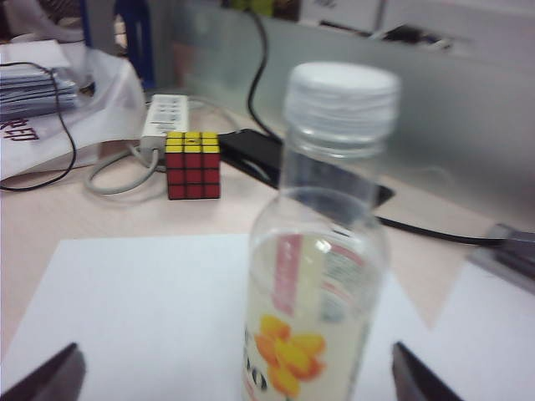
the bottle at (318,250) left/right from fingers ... 0.026 metres right
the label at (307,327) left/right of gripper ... right
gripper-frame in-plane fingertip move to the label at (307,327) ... 0.022 metres right and 0.046 metres down
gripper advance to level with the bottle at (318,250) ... 0.057 metres
